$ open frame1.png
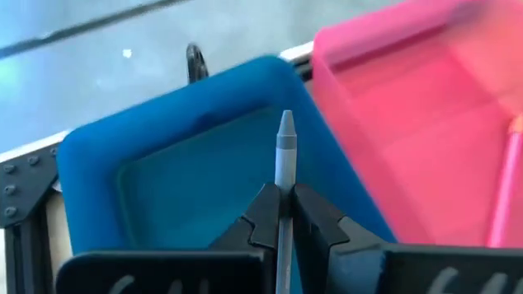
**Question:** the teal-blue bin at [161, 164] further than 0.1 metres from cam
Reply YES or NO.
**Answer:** YES

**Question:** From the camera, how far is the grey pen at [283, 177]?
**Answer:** about 0.104 metres

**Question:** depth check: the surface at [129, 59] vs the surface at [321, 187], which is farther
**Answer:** the surface at [129, 59]

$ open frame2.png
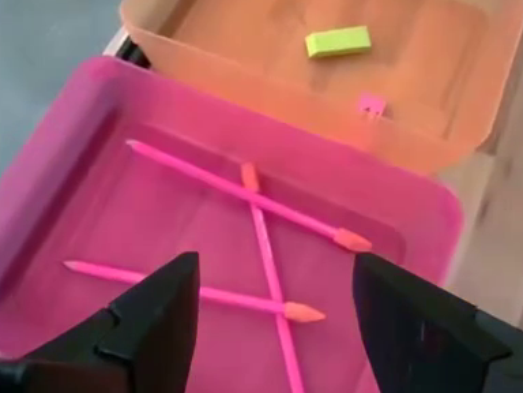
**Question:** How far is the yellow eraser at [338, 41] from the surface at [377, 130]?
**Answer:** about 0.104 metres

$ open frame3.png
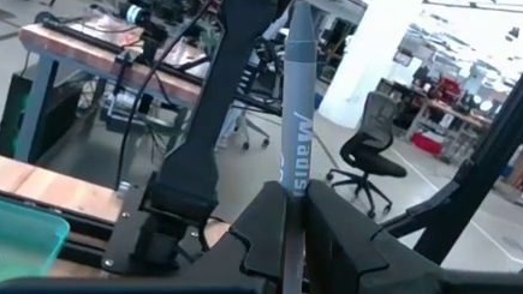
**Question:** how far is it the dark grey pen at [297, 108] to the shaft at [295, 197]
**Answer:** about 0.022 metres

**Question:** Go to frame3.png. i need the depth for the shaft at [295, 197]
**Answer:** about 0.098 metres

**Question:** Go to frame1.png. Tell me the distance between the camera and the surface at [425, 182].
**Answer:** about 0.238 metres

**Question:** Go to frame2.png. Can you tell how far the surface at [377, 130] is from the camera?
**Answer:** about 0.286 metres

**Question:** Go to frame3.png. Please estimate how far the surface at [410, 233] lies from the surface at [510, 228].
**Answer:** about 4.449 metres

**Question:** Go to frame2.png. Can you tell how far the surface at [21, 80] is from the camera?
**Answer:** about 1.344 metres

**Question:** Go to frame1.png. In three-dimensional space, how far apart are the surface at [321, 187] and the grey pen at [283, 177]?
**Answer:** about 0.142 metres

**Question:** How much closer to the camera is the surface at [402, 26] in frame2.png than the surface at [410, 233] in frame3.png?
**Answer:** 0.159 metres

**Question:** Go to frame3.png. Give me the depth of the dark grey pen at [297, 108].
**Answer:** about 0.097 metres

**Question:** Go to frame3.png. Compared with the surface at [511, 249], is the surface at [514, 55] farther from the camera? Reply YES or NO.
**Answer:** YES

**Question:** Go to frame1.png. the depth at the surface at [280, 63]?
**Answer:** about 0.218 metres

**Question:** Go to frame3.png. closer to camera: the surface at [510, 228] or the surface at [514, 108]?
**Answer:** the surface at [514, 108]

